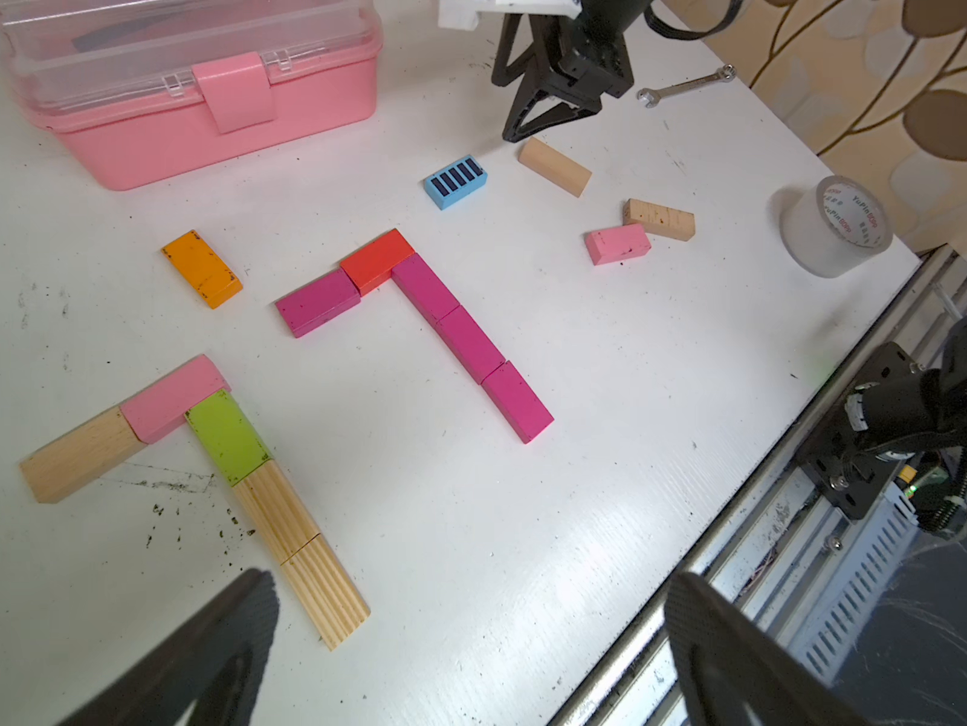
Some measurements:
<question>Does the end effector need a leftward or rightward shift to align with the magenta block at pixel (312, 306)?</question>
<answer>left</answer>
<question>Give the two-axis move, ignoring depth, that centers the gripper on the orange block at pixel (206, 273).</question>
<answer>left: 20.6 cm / up: 0.4 cm</answer>
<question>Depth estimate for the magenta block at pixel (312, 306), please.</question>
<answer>~32.0 cm</answer>
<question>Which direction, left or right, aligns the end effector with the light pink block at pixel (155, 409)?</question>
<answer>left</answer>
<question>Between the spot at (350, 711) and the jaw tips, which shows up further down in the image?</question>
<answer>the spot at (350, 711)</answer>
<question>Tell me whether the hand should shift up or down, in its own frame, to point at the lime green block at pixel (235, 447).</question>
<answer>down</answer>
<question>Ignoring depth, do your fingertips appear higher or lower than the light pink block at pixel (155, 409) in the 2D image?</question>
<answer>lower</answer>
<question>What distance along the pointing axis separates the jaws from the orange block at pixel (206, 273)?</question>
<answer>~24.5 cm</answer>
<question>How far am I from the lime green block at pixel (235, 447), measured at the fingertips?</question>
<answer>~24.4 cm</answer>
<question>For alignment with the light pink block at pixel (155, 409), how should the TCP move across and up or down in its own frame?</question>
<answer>left: 21.7 cm / down: 6.4 cm</answer>
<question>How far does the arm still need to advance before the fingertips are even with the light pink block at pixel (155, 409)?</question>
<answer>~17.0 cm</answer>
